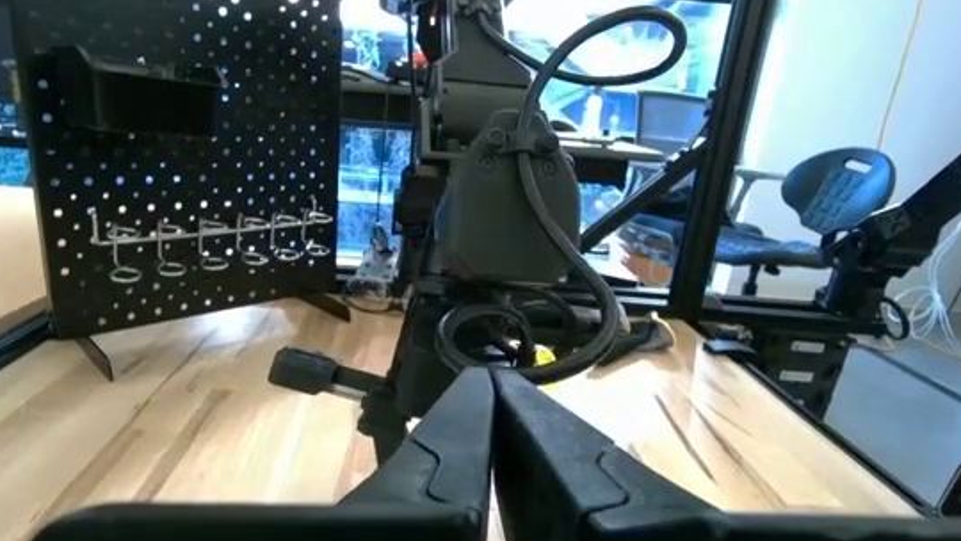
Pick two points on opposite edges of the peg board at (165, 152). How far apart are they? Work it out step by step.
Actual span ~ 28.5 cm
Opposite edges: (31, 152), (339, 152)
Span in the image = 339 - 31 = 308 px
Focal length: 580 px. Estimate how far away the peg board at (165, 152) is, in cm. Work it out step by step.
Distance from the camera = focal length * actual span / span in the image = 580 * 28.5 / 308 = 53.7 cm
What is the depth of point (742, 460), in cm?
45.2
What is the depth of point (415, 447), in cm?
7.3
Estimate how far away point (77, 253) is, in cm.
49.3
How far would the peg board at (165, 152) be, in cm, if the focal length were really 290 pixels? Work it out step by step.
Distance from the camera = focal length * actual span / span in the image = 290 * 28.5 / 308 = 26.8 cm
